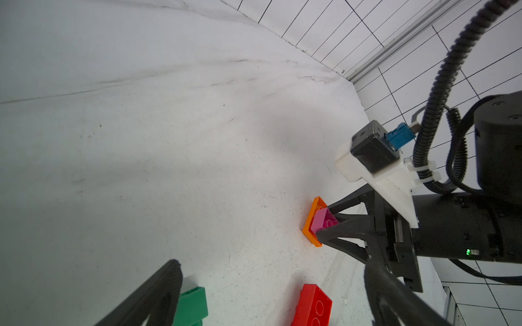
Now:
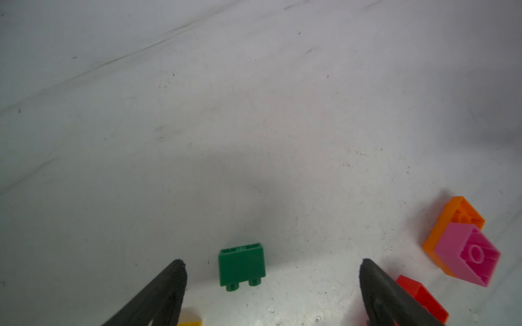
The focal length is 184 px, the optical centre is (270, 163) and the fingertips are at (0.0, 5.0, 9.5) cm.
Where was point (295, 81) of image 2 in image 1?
[222, 141]
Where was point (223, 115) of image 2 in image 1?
[157, 168]
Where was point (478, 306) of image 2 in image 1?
[346, 293]
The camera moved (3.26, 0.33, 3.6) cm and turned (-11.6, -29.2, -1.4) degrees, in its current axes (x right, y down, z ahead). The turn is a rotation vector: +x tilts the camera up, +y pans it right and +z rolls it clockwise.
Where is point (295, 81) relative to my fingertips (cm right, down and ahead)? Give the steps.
Same point in image 1: (222, 141)
Lens distortion: small
Without the rotation = (222, 141) rotated by (11.6, 29.2, 1.4) degrees = (319, 101)
Parallax in x = 319 - 295 = 24 px
Pixels from centre = 319 - 270 = 49 px
Depth = (focal length × move right - pixels from centre × move ahead) / parallax = (184 × 3.26 - 49 × 3.6) / 24 = (599.84 - 176.4) / 24 = 423.44 / 24 = 17.6 cm
Right of the camera ≈ 2.5 cm
Down from the camera ≈ -7.5 cm
From the fingertips = (right, down, depth) - fingertips = (2.5, -7.5, 17.6) - (0.0, 5.0, 9.5) = (2.5, -12.5, 8.1) cm
Between the fingers? no
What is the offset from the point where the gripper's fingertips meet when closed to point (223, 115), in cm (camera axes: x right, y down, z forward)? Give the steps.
Same point in image 1: (157, 168)
Lens distortion: small
Without the rotation = (157, 168) rotated by (11.6, 29.2, 1.4) degrees = (262, 130)
Parallax in x = 262 - 223 = 39 px
Pixels from centre = 262 - 270 = -8 px
Depth = (focal length × move right - pixels from centre × move ahead) / parallax = (184 × 3.26 - (-8) × 3.6) / 39 = (599.84 - (-28.8)) / 39 = 628.64 / 39 = 16.1 cm
Right of the camera ≈ -4.1 cm
Down from the camera ≈ -3.9 cm
From the fingertips = (right, down, depth) - fingertips = (-4.1, -3.9, 16.1) - (0.0, 5.0, 9.5) = (-4.1, -8.9, 6.6) cm
Between the fingers? no
